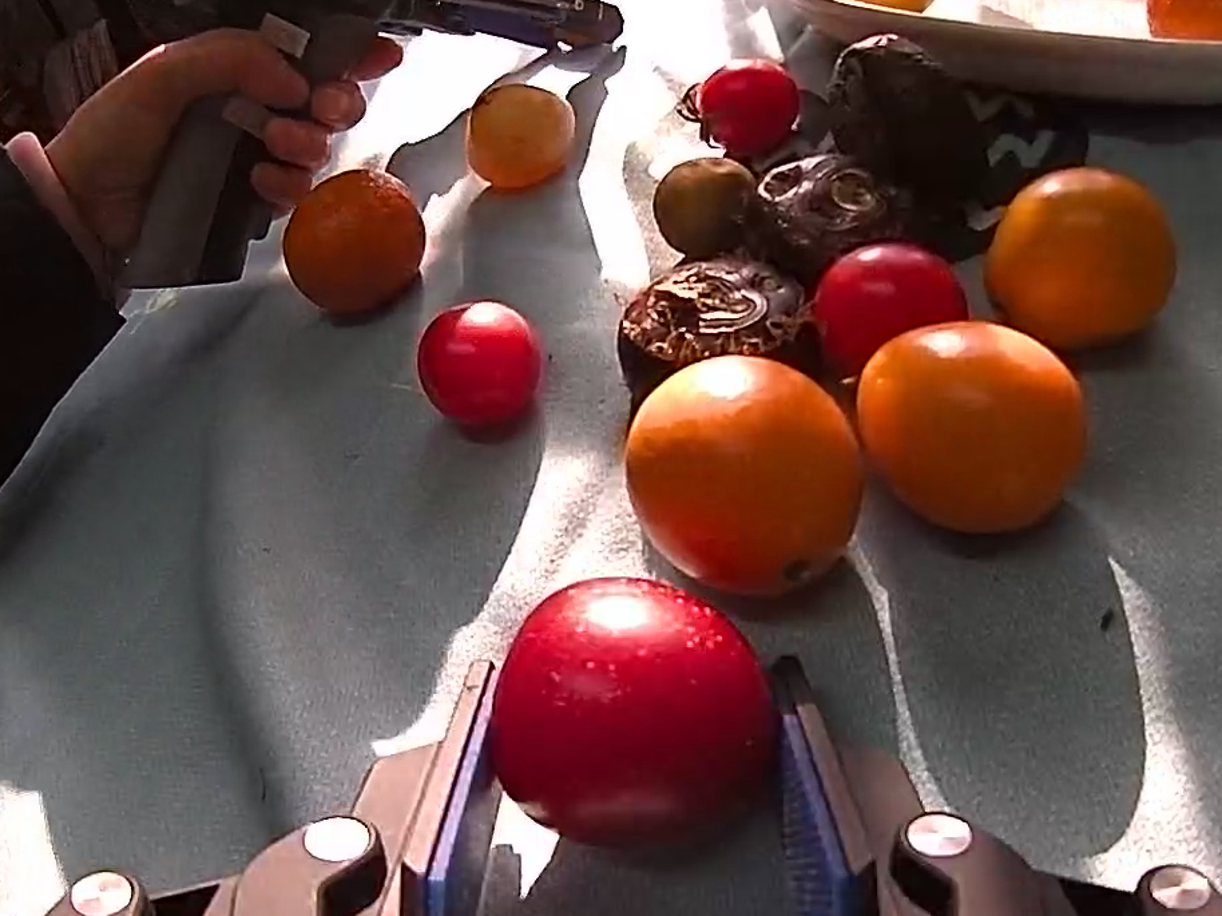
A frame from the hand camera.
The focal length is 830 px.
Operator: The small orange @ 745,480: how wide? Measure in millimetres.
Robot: 36
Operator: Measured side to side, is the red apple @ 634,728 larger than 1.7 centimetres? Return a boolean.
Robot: True
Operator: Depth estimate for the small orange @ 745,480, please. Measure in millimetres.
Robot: 122
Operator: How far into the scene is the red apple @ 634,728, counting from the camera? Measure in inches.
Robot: 3.9
